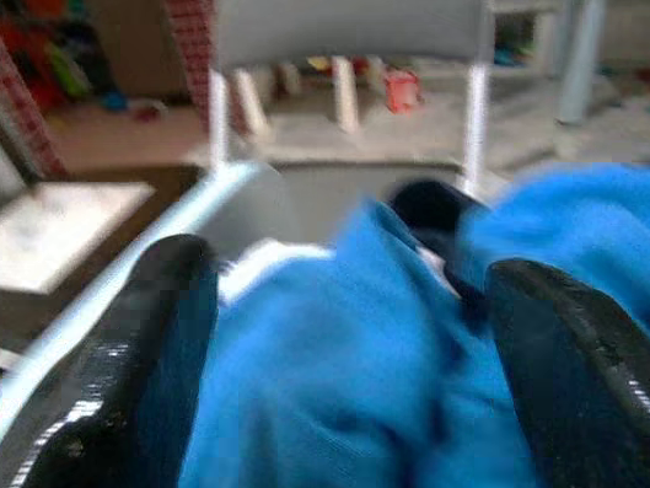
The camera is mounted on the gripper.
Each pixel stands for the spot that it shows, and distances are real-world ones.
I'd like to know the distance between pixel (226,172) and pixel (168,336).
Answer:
12.8 inches.
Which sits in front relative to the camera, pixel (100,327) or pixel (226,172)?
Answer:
Pixel (100,327).
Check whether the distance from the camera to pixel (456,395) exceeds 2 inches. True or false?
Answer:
True.
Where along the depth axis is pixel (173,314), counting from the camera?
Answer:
2.9 inches.
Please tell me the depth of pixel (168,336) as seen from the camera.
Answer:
2.7 inches.
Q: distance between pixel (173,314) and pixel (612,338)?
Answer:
2.4 inches.
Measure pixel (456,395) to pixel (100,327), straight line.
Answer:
3.0 inches.
